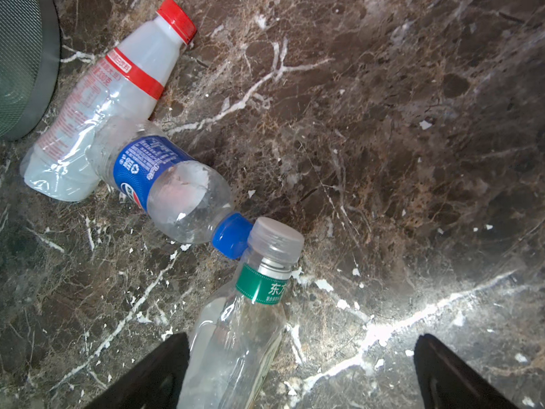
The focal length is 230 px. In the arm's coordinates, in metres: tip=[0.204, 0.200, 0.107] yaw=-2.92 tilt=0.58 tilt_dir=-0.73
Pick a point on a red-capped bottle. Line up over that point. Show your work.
Red-capped bottle: at (90, 103)
Going straight down, the gripper lands at: (341, 276)
Offset right in the image ≈ -0.206 m
Offset up in the image ≈ 0.138 m
Image right, in the arm's axes = (cos(yaw), sin(yaw)) = (cos(-2.92), sin(-2.92)) = (-0.976, -0.220)
Image up, in the arm's axes = (-sin(yaw), cos(yaw)) = (0.220, -0.976)
Move = offset right × image right + offset up × image up = -0.206 × (-0.976, -0.220) + 0.138 × (0.220, -0.976) = (0.231, -0.089) m
New position = tip + move = (0.204, 0.200) + (0.231, -0.089) = (0.435, 0.111) m
Length of the move = √(0.231² + (-0.089)²) = 0.248 m
Lined up already (within 0.02 m)? 0.248 ≥ 0.02, so no
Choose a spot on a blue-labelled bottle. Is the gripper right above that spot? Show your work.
Blue-labelled bottle: at (154, 169)
Going straight down, the gripper lands at: (341, 276)
Offset right in the image ≈ -0.127 m
Offset up in the image ≈ 0.079 m
Image right, in the arm's axes = (cos(yaw), sin(yaw)) = (cos(-2.92), sin(-2.92)) = (-0.976, -0.220)
Image up, in the arm's axes = (-sin(yaw), cos(yaw)) = (0.220, -0.976)
Move = offset right × image right + offset up × image up = -0.127 × (-0.976, -0.220) + 0.079 × (0.220, -0.976) = (0.141, -0.049) m
New position = tip + move = (0.204, 0.200) + (0.141, -0.049) = (0.345, 0.151) m
Length of the move = √(0.141² + (-0.049)²) = 0.149 m
Lined up (within 0.02 m)? 0.149 ≥ 0.02, so no
